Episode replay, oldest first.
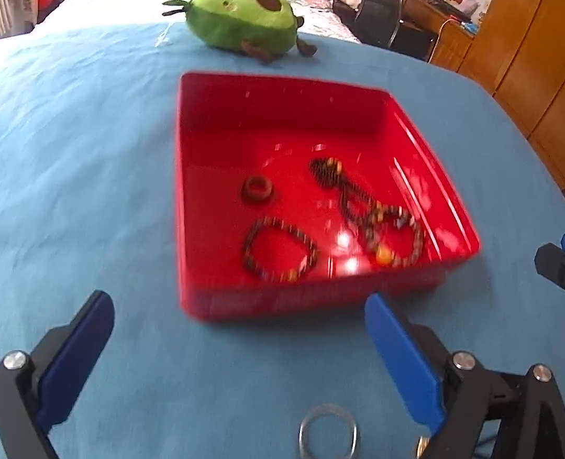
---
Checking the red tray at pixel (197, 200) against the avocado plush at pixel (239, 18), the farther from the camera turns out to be the avocado plush.
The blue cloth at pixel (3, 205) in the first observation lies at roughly 23 cm from the camera.
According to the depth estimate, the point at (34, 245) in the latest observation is 22 cm from the camera.
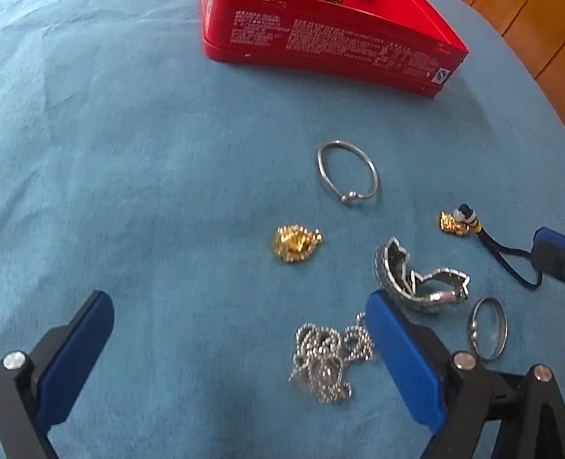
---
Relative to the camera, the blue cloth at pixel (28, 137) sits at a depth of 15 cm.
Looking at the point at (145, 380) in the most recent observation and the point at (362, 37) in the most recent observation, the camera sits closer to the point at (145, 380) in the most recent observation.
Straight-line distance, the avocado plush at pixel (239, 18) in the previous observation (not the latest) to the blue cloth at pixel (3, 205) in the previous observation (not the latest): 41 cm.
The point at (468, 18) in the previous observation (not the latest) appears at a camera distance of 196 cm.
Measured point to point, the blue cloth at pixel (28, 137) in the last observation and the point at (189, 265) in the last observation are 14 cm apart.
